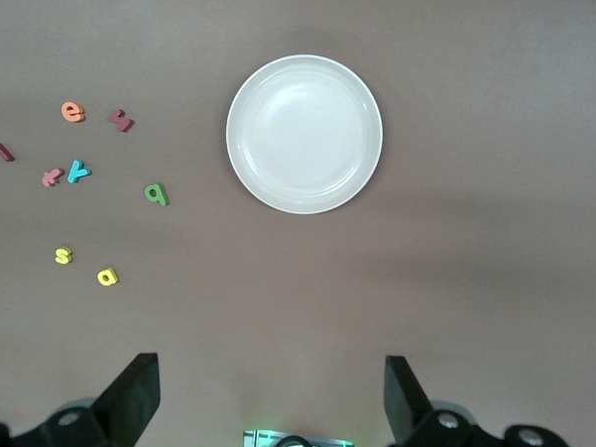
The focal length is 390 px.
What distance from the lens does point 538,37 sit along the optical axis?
1.498 ft

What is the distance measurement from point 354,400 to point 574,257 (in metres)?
0.402

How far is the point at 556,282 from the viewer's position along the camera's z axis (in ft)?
1.802

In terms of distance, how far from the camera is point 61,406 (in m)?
0.688

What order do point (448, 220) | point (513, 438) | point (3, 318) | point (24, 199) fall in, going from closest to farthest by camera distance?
1. point (513, 438)
2. point (448, 220)
3. point (24, 199)
4. point (3, 318)

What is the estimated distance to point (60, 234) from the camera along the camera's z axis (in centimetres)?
58.1

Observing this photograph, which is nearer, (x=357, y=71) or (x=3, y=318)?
(x=357, y=71)

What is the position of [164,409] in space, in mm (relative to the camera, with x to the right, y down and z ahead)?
(-237, 330, 675)

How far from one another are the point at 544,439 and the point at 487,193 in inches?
18.79

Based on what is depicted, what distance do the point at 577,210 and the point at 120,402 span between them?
59.6cm

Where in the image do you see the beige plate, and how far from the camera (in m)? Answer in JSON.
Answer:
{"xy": [304, 135], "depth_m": 0.506}

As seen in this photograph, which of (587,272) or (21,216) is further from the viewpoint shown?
(21,216)

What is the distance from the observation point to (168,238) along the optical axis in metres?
0.572

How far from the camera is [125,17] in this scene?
1.580 ft

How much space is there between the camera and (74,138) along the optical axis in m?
0.533

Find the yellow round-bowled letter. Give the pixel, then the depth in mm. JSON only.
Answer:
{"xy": [106, 277], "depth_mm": 594}

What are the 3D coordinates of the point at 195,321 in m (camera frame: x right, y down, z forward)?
(-0.163, 0.157, 0.613)

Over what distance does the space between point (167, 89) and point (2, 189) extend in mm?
299

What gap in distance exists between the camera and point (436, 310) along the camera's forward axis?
57.5 centimetres
